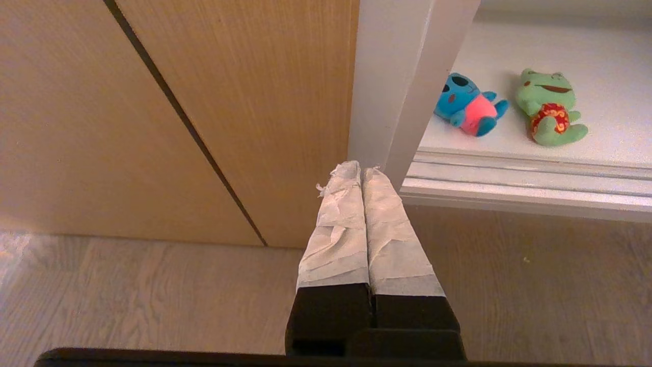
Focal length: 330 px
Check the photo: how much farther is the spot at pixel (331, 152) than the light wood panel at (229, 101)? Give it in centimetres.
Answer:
6.3 centimetres.
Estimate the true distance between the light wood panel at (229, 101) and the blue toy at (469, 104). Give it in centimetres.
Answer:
56.4 centimetres.
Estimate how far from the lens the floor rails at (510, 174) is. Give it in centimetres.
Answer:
70.4 centimetres.
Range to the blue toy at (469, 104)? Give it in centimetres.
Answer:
68.4 centimetres.
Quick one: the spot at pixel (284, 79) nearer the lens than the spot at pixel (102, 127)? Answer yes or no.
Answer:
Yes.
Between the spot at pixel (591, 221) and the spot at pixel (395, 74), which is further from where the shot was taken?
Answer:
The spot at pixel (591, 221).
